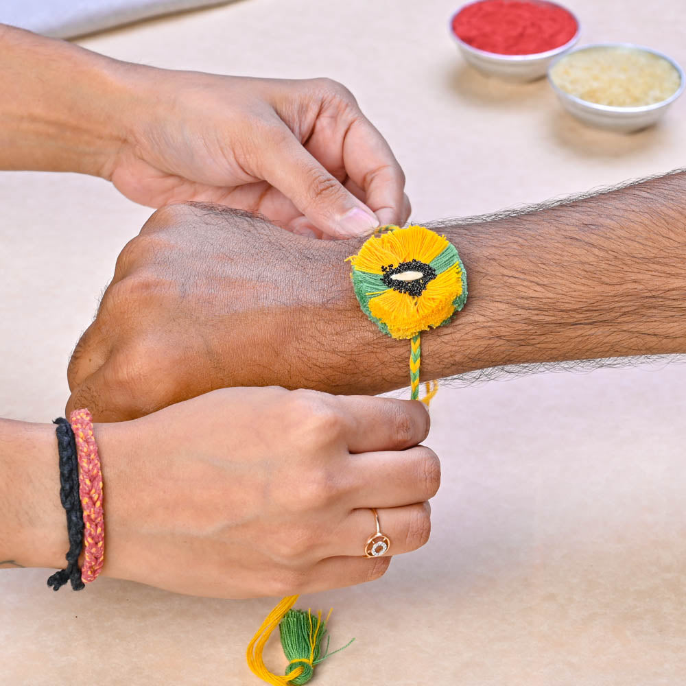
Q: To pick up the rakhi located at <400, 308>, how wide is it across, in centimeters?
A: About 4.4 cm across.
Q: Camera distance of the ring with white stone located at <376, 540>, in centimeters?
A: It's 43.9 cm away.
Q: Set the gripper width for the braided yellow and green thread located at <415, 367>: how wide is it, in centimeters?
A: 0.3 cm or so.
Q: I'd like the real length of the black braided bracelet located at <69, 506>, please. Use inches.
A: About 2.3 in, I think.
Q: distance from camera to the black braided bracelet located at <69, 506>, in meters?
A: I'd estimate 0.426 m.
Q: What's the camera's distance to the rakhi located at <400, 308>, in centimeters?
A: Close to 47.2 cm.
